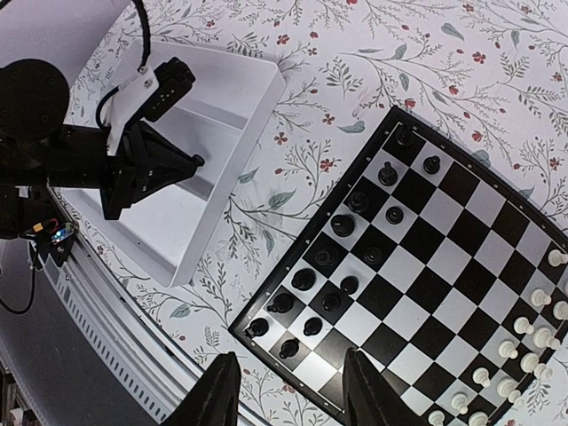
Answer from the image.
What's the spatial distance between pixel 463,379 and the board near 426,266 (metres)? About 0.118m.
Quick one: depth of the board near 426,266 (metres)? Depth: 0.244m.
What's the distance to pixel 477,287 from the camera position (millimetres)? I'd say 227mm.
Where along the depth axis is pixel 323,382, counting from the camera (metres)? I'd estimate 0.256m.
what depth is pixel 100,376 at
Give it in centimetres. It's roughly 35.5cm from the lens.
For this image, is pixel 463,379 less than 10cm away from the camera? No.
